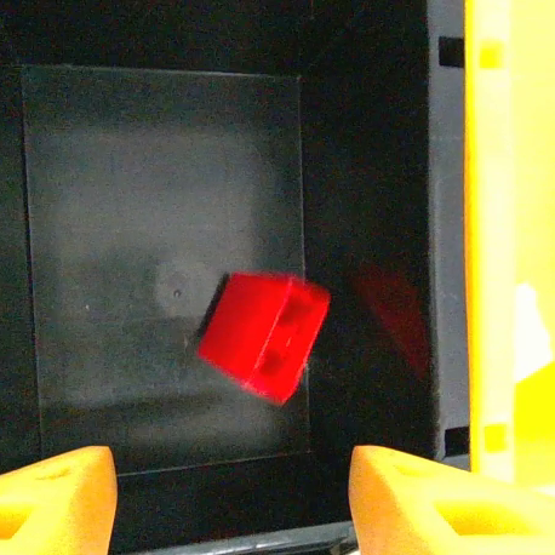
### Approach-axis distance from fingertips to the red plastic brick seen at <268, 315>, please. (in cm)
Still 5.7 cm.

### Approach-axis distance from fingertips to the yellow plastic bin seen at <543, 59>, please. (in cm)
Still 14.3 cm.

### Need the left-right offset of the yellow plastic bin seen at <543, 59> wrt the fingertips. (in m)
0.126 m right, roughly.

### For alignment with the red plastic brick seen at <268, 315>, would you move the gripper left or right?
Right, as far as I can tell.

